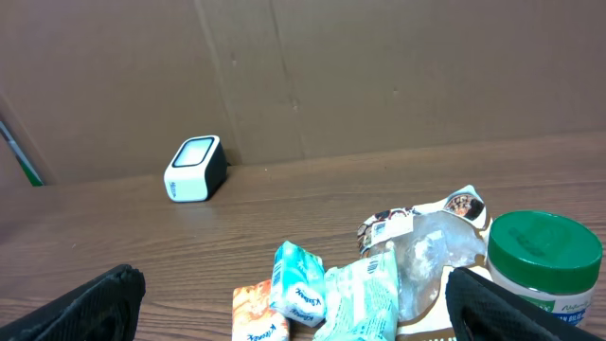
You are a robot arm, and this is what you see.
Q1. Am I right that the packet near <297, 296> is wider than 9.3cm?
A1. no

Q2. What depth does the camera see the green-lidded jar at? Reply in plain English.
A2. From where the picture was taken, the green-lidded jar is about 21.6cm away.

